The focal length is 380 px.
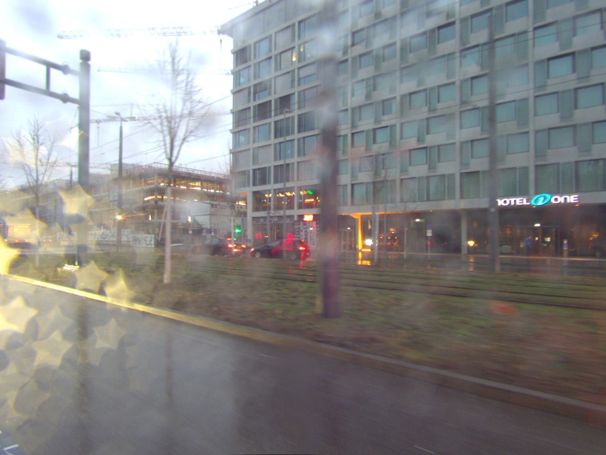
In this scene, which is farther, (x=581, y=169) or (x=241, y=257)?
(x=581, y=169)

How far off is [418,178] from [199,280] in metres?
31.0

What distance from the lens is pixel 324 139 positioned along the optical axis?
6245mm

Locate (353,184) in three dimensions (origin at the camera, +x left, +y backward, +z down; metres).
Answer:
(-5.63, -42.68, -4.65)

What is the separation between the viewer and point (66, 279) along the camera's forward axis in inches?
419

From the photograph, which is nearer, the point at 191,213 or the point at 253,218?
the point at 253,218

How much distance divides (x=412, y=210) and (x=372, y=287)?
98.8ft

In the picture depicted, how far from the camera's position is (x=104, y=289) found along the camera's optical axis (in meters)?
9.27

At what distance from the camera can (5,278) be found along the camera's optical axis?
1255 cm

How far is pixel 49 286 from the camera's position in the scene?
33.4 ft

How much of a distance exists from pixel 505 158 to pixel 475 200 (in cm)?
416

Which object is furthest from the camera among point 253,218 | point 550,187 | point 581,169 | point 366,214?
point 253,218

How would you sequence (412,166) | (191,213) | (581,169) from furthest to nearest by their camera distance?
(191,213) → (412,166) → (581,169)

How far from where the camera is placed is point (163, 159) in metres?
9.60

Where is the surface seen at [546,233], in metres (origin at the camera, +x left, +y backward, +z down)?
(-20.68, -33.54, 0.47)

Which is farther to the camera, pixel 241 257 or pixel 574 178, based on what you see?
pixel 574 178

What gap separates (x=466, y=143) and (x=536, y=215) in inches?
335

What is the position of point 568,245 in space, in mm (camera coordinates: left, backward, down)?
(-21702, -32446, 1423)

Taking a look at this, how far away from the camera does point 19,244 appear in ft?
142

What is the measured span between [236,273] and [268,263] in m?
6.32

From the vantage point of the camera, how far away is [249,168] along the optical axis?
183 ft

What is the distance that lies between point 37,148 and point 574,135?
119 ft

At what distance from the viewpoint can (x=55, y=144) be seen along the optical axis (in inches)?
626
